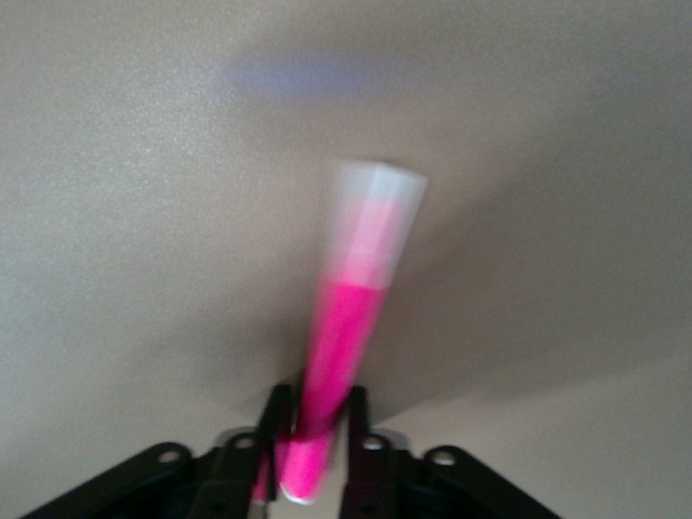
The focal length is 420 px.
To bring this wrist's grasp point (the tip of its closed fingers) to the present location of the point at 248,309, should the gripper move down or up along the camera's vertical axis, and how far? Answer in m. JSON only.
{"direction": "up", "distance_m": 0.043}

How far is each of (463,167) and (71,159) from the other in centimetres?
11.5

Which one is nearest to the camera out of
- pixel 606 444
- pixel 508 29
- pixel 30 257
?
pixel 508 29

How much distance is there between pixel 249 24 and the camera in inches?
4.28

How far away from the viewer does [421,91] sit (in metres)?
0.114

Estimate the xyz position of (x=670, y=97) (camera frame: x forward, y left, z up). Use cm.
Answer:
(11.3, -8.8, 4.4)

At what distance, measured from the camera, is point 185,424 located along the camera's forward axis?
0.159 meters

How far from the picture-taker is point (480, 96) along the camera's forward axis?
0.374 ft

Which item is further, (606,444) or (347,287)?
(606,444)

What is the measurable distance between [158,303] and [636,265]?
0.510 ft

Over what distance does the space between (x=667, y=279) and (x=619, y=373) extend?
0.121ft

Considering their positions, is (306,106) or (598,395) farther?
(598,395)

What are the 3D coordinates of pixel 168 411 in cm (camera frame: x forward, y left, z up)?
(15.6, 6.8, -5.7)

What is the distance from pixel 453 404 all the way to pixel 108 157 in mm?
140

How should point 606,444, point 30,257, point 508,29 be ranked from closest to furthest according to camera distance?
point 508,29 → point 30,257 → point 606,444

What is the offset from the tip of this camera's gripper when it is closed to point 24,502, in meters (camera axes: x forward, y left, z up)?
(0.012, 0.126, -0.042)

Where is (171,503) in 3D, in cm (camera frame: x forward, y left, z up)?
(10.4, 4.4, -6.1)

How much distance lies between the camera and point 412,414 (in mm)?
155

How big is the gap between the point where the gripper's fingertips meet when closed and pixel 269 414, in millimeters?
32

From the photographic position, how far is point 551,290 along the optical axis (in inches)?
5.31

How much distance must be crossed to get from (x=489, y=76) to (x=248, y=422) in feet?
0.467

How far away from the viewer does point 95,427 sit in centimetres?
16.0

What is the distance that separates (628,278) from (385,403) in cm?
9.2

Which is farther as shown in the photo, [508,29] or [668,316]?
[668,316]

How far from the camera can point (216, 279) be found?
0.136 metres

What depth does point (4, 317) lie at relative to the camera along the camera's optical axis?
14.3 centimetres

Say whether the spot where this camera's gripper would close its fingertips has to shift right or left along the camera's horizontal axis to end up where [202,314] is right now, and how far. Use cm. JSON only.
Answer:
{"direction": "left", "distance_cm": 3.9}
